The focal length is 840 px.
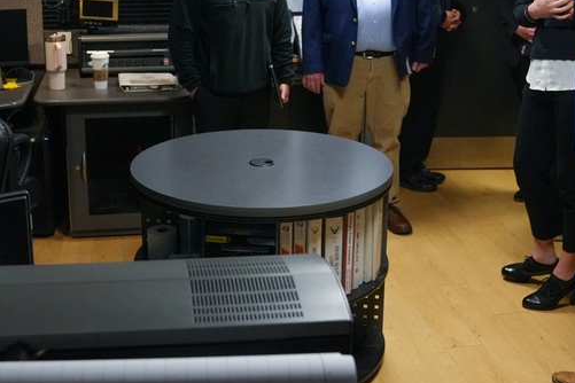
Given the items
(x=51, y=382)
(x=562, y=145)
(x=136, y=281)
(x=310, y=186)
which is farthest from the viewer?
(x=562, y=145)

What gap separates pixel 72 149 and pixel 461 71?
2378 mm

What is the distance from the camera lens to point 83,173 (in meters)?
3.88

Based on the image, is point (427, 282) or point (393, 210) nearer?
point (427, 282)

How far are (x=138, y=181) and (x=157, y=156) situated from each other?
256 mm

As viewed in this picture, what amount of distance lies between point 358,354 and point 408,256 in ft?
3.72

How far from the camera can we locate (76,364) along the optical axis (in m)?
0.69

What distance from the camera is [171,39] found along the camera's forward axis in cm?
373

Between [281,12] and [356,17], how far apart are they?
1.12 ft

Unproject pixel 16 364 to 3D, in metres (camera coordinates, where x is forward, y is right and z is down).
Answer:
(0.69, -0.22, 0.14)

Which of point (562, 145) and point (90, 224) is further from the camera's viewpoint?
point (90, 224)

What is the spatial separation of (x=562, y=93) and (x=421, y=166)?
6.10 ft

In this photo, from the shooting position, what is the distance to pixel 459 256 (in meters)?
3.86

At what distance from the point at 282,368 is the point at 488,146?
459 centimetres

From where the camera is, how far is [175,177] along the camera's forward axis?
8.29ft

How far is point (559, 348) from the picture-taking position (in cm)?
307

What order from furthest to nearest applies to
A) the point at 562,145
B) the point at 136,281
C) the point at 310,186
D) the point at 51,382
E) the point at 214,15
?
the point at 214,15 > the point at 562,145 > the point at 310,186 > the point at 136,281 > the point at 51,382

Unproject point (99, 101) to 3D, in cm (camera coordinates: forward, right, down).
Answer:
(372, -85, -40)

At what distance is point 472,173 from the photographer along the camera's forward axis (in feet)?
16.6

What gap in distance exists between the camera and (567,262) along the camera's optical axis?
131 inches

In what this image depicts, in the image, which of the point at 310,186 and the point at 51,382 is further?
the point at 310,186

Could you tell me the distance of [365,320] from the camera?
2.82m

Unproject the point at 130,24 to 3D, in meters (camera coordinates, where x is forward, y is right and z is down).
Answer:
(4.37, -0.83, -0.88)
